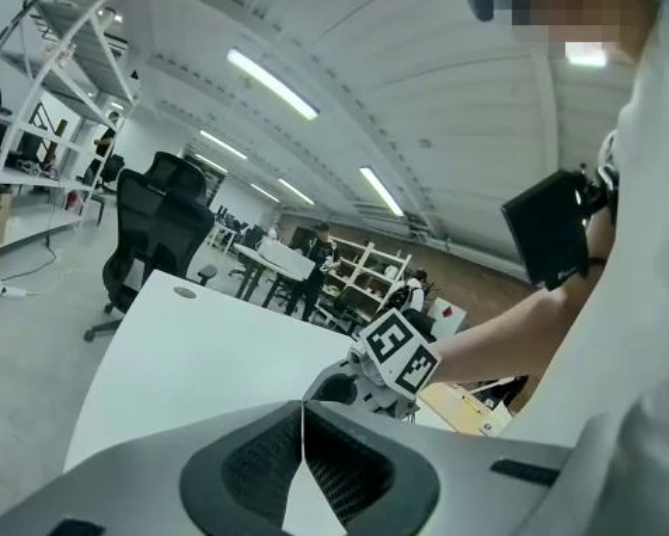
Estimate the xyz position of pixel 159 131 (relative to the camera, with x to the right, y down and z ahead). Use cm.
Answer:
(-410.3, -361.3, 382.2)

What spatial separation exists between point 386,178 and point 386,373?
3.912 m

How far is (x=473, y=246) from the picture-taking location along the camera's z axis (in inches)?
153.31

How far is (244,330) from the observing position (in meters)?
0.431

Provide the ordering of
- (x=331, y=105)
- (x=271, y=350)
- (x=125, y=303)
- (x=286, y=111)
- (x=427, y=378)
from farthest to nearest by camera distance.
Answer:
(x=286, y=111)
(x=331, y=105)
(x=125, y=303)
(x=271, y=350)
(x=427, y=378)

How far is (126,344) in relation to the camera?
183mm

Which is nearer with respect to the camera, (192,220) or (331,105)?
(192,220)

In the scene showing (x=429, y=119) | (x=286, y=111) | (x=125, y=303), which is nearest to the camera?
(x=125, y=303)

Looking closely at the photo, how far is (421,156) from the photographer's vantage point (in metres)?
2.670

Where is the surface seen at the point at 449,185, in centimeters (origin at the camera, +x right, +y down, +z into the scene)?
(164.5, -118.7, 289.6)

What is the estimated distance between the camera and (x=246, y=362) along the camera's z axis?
0.318 metres

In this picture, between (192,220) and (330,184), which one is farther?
(330,184)

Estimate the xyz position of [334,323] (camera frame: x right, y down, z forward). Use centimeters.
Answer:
(1.7, 114.0, 430.1)

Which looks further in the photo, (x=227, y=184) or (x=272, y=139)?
(x=227, y=184)

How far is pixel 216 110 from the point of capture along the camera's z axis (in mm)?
3389

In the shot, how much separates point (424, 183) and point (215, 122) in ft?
14.696

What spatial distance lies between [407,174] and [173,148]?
5453 millimetres

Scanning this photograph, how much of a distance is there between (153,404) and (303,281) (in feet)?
8.864

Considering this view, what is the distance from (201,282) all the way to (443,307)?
3.335 meters

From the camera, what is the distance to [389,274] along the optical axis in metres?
4.184

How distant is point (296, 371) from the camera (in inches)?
15.37

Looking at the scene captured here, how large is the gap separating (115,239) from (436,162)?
181.35 inches

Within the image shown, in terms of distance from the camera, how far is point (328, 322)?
439.0 centimetres
